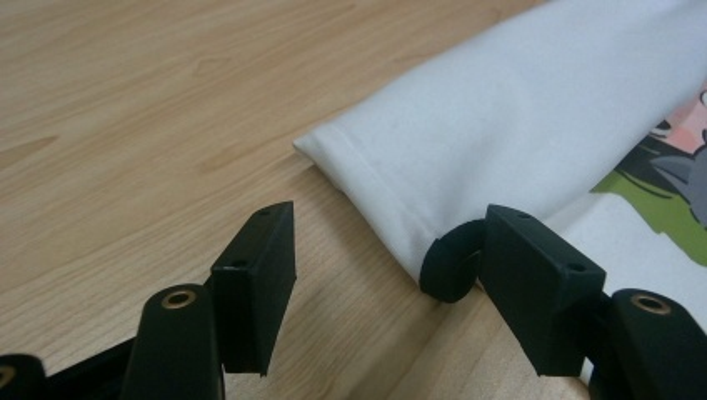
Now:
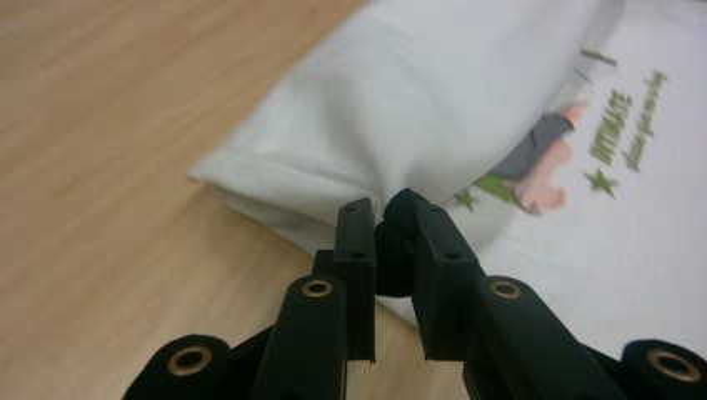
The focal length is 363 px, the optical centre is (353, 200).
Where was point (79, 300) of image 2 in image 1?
hidden
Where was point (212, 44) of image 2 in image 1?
[383, 26]
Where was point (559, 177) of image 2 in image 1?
out of view
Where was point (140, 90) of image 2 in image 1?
[302, 62]
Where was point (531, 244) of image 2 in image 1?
out of view
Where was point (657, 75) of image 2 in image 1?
out of view
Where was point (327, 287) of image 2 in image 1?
on the gripper
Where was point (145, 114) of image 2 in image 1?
[309, 91]
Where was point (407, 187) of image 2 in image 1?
moved
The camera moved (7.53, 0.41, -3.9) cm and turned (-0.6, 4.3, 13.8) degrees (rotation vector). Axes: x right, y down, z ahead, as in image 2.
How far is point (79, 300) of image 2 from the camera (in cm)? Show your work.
Same point in image 1: hidden, so can't triangulate
Estimated depth: about 14.6 cm
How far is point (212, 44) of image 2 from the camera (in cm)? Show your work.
Same point in image 1: (383, 26)
Lens distortion: small
Corrected for the turn = (383, 26) rotated by (0.6, -4.3, -13.8) degrees = (313, 22)
Parallax in x = 313 - 212 = 101 px
Pixels from centre = 313 - 353 = -40 px
Depth = (focal length * move right - pixels from centre * move ahead) / parallax = (363 * 7.53 - (-40) * (-3.9)) / 101 = (2733.39 - 156) / 101 = 2577.39 / 101 = 25.5 cm
